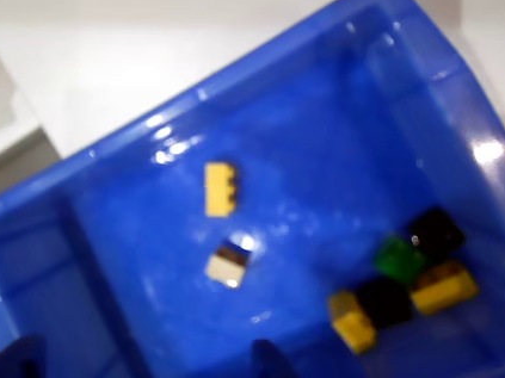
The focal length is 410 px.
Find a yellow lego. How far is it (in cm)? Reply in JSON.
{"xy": [351, 323], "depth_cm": 20.3}
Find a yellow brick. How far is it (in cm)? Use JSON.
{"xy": [219, 172], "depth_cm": 22.6}
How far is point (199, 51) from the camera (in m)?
0.239
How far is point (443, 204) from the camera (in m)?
0.210
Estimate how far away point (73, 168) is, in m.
0.186
